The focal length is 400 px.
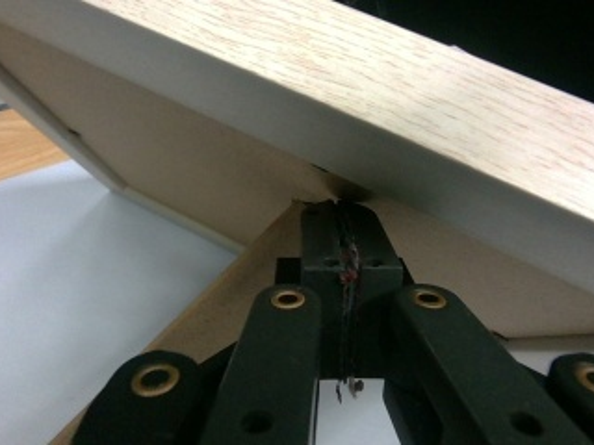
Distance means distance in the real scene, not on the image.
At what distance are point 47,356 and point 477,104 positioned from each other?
22.4 cm

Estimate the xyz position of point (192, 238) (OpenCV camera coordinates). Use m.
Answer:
(-0.068, 0.010, 0.261)

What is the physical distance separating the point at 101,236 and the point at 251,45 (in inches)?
8.49

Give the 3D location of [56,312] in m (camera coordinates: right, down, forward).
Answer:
(-0.130, 0.049, 0.217)

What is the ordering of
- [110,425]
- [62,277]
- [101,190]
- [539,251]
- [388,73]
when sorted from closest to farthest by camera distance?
[110,425] → [388,73] → [539,251] → [62,277] → [101,190]

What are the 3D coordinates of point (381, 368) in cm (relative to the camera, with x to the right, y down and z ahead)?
(1.8, 3.1, 8.5)

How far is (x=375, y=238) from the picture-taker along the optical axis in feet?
0.303

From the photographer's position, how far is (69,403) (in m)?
0.191

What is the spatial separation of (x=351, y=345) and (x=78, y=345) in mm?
180

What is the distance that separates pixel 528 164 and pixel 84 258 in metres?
0.236

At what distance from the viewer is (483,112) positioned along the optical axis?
0.236ft

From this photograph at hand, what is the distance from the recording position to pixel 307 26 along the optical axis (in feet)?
0.239

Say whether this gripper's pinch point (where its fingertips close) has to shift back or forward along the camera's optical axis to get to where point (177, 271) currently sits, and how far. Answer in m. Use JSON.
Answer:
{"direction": "forward", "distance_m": 0.130}

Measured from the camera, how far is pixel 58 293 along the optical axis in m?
0.223

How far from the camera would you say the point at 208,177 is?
181mm

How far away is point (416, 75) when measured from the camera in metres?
0.072

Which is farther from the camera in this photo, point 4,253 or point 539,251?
point 4,253

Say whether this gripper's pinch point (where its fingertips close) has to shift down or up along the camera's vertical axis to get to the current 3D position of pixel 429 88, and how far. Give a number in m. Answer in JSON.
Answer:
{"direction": "up", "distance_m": 0.031}

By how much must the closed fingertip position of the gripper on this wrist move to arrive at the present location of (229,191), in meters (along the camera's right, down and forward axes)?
(-0.041, -0.022, 0.072)

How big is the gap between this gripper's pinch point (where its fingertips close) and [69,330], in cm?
17.0

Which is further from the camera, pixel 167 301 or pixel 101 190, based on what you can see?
pixel 101 190

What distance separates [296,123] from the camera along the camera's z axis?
0.077m

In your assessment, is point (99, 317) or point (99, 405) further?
point (99, 317)

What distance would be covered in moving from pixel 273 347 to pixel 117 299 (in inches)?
7.65

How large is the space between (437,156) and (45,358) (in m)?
0.212

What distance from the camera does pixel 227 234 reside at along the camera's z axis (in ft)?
0.829

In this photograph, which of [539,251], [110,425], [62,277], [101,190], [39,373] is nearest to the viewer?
[110,425]
